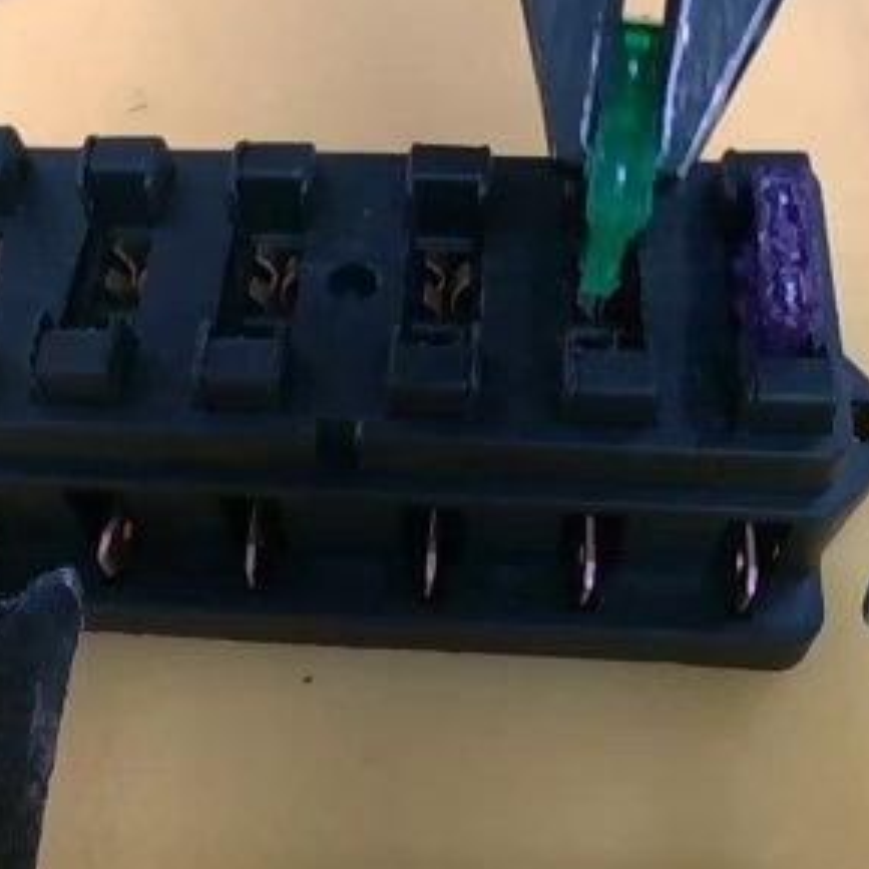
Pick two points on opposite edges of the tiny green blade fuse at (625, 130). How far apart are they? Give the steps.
Physical size: about 2.5 cm
Opposite edges: (607, 295), (637, 23)
Size in the image = sqrt((637 - 607)^2 + (295 - 23)^2) = 274 px
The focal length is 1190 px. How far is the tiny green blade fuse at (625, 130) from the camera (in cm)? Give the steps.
Depth = focal length * physical size / size in the image = 1190 * 2.5 / 274 = 10.9 cm
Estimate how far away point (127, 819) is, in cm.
12.2
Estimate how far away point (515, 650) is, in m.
0.13
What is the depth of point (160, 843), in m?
0.12
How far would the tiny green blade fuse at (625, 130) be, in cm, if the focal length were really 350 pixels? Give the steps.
Depth = focal length * physical size / size in the image = 350 * 2.5 / 274 = 3.2 cm
